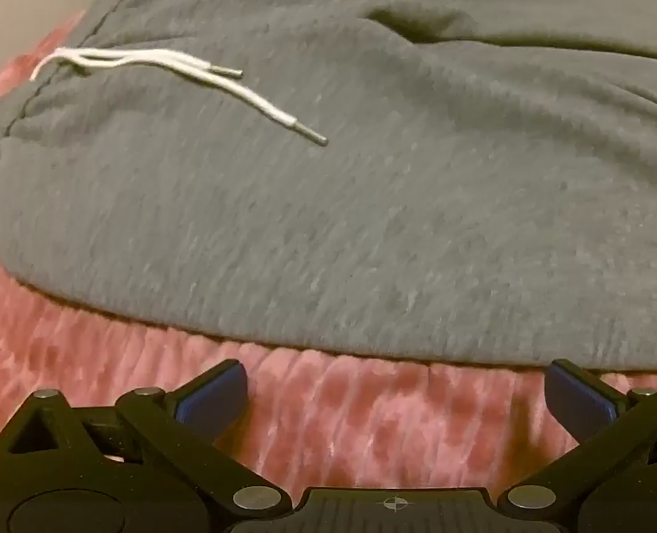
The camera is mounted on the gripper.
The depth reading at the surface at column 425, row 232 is 7 inches.
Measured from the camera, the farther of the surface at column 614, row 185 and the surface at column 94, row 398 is the surface at column 614, row 185.
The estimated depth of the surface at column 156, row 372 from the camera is 7 inches.
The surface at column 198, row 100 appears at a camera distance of 10 inches.
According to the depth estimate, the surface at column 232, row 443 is 6 inches from the camera.
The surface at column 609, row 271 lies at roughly 7 inches from the camera.
